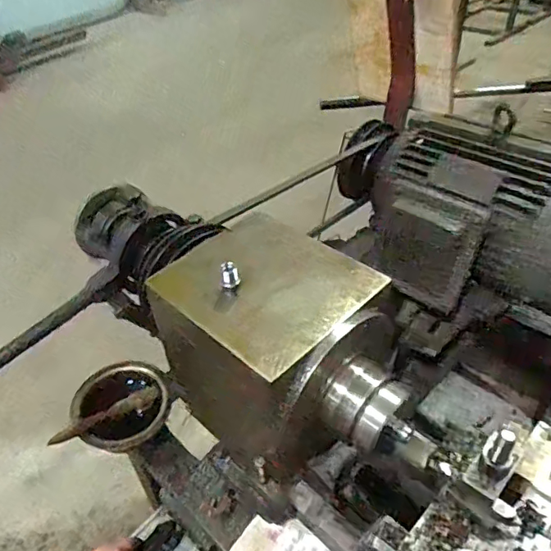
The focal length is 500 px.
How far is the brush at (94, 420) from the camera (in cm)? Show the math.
Opposite edges: (48, 440), (159, 393)
True span across the view ≈ 15.9 cm
Span in pixels = √((159 - 48)² + (440 - 393)²) = 121 px
Distance from the camera = focal length × true span / span in pixels = 500 × 15.9 / 121 = 65.7 cm
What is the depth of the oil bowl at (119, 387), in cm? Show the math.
Opposite edges: (70, 406), (170, 406)
True span across the view ≈ 13.9 cm
Span in pixels = 170 - 70 = 100 px
Distance from the camera = focal length × true span / span in pixels = 500 × 13.9 / 100 = 69.5 cm
